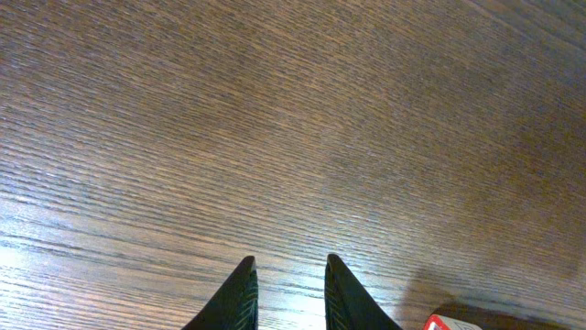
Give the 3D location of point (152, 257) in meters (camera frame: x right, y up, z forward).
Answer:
(-0.063, -0.040, 0.131)

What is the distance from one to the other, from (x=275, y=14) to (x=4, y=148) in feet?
0.386

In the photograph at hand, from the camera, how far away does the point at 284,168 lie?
13.4 centimetres

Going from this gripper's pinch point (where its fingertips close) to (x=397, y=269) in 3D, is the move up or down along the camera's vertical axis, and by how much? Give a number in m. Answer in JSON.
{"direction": "down", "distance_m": 0.020}

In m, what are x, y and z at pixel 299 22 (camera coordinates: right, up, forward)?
(0.002, 0.060, 0.124)

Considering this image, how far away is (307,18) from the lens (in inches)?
4.89

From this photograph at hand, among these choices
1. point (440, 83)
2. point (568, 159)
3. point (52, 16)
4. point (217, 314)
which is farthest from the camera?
point (568, 159)

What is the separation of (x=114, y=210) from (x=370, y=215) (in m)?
0.115

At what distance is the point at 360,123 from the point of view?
0.137m

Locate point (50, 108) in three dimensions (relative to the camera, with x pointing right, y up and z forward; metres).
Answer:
(-0.094, 0.022, 0.113)

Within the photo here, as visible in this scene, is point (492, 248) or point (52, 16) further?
point (492, 248)

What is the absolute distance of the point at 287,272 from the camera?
0.144m

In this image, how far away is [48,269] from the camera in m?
0.124

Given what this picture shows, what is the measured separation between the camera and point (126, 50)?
11.4cm

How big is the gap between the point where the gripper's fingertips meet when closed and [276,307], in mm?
63

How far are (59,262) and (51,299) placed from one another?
0.057 feet

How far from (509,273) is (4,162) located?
0.251 metres

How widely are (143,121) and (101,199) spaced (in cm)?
3.7

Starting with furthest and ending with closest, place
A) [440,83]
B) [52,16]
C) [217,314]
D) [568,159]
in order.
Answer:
1. [568,159]
2. [440,83]
3. [52,16]
4. [217,314]

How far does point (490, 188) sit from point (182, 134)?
156 millimetres

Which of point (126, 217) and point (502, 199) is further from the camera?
point (502, 199)

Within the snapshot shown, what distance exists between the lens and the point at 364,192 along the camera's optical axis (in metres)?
0.143

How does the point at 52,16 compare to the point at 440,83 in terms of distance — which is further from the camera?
the point at 440,83

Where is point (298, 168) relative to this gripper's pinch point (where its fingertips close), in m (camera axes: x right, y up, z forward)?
(0.003, 0.033, 0.040)

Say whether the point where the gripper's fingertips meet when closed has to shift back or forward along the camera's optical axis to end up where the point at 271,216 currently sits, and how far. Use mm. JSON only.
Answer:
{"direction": "forward", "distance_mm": 42}

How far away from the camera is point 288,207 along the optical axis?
13.8cm

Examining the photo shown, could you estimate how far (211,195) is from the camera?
13.0 centimetres
